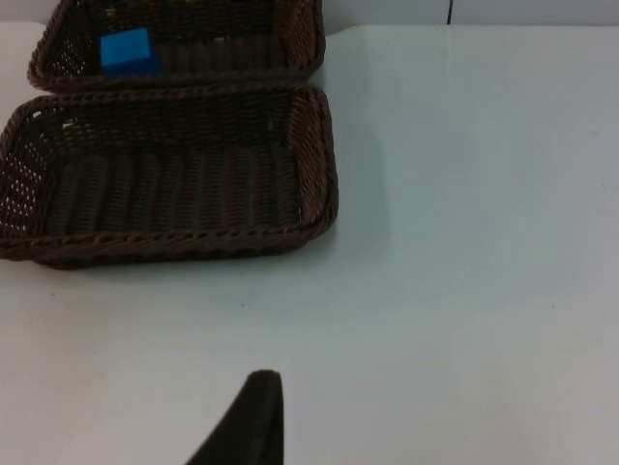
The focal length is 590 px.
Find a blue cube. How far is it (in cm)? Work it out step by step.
Location: (127, 50)
Edges: (99, 53), (157, 51)
Span in pixels = sqrt((157 - 99)**2 + (53 - 51)**2) = 58 px
True span ~ 5.7 cm
Distance = focal length * true span / span in pixels = 590 * 5.7 / 58 = 58.0 cm
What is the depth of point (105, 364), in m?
0.448
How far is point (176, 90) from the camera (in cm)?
55.9
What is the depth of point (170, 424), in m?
0.414
